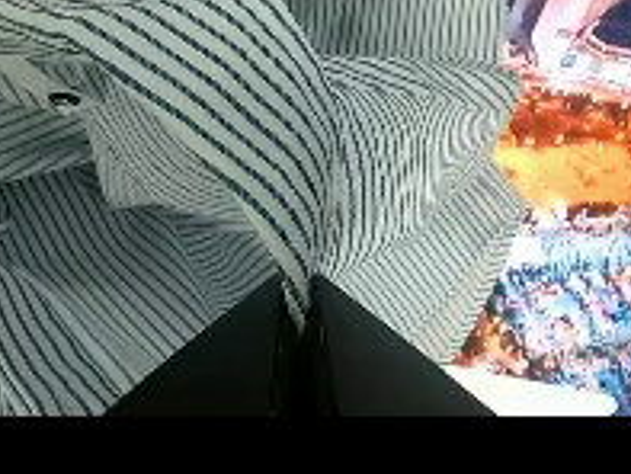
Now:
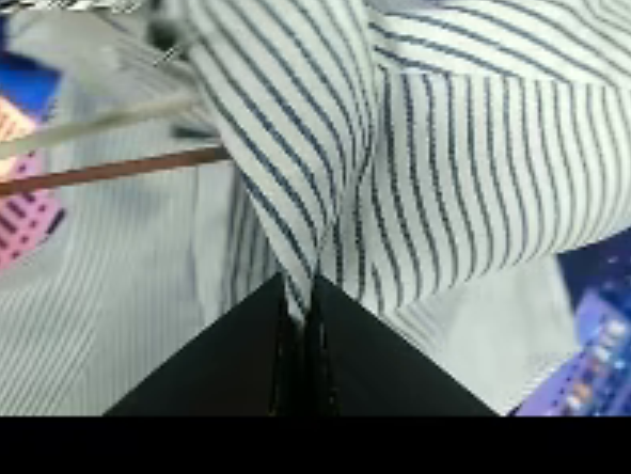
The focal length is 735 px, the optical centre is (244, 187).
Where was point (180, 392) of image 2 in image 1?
on the gripper
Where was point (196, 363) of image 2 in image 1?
on the gripper
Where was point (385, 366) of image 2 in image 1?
on the gripper
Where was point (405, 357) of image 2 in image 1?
on the gripper
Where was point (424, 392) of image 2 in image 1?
on the gripper
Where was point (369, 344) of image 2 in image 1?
on the gripper
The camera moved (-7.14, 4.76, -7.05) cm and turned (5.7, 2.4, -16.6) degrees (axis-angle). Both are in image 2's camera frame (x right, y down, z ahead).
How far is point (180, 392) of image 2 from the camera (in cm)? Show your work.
In image 1: it moves with the camera, so can't triangulate
Estimated depth ~ 10.7 cm
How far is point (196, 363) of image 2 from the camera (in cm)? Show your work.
In image 1: it moves with the camera, so can't triangulate
Estimated depth ~ 11.8 cm
